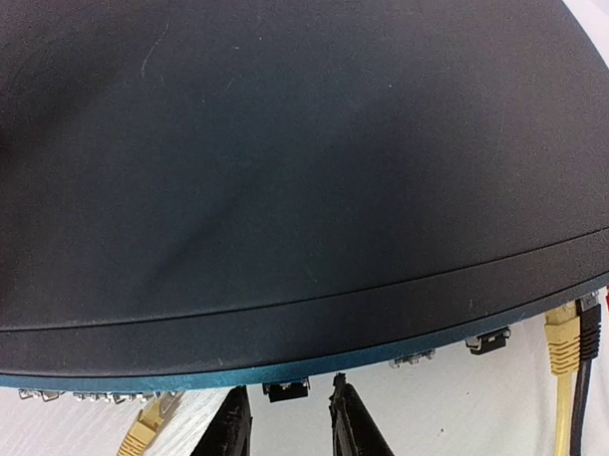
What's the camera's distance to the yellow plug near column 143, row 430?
About 0.105 meters.
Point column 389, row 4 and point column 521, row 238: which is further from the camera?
Point column 389, row 4.
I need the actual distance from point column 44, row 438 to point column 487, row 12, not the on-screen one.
About 0.294 meters.
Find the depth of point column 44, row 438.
About 0.109 meters.
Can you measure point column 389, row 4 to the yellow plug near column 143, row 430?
About 0.199 meters.
